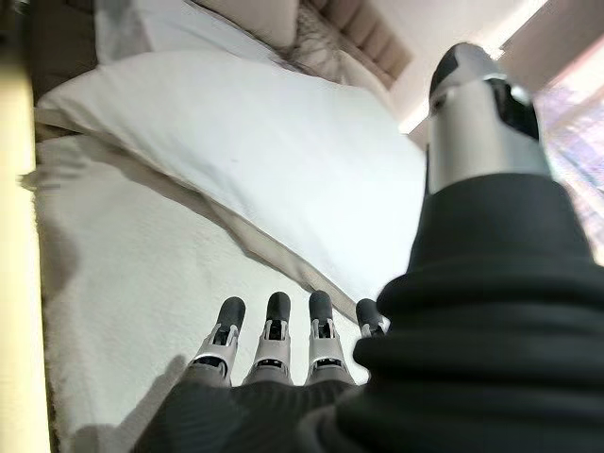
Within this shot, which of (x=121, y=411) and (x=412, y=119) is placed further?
(x=412, y=119)

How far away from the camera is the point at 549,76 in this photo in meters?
2.44

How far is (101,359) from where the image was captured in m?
0.32

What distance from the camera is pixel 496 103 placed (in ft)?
0.23

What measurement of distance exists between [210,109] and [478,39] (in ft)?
9.47

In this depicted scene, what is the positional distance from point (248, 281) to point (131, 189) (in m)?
0.24

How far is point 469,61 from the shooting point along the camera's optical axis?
78mm

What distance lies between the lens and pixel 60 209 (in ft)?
1.37

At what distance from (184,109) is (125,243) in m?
0.22

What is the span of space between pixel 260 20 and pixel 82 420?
4.258 feet

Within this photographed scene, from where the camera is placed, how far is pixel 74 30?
76.1cm

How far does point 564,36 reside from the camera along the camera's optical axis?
2.30 metres

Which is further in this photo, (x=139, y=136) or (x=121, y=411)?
(x=139, y=136)

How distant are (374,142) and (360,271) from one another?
51.1cm

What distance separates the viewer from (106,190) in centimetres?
44.0

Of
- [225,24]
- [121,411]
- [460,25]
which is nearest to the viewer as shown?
[121,411]

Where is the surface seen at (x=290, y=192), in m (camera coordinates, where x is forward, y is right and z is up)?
(0.445, -0.009, 0.059)

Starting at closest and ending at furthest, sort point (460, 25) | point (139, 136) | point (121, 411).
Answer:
point (121, 411) < point (139, 136) < point (460, 25)

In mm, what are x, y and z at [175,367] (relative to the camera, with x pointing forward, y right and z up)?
(319, -133, -151)

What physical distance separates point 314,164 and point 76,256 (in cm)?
39.4

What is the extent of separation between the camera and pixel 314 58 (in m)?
1.29

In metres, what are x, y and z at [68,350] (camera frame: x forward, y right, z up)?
(0.322, -0.253, -0.134)

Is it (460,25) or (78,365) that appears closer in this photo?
(78,365)
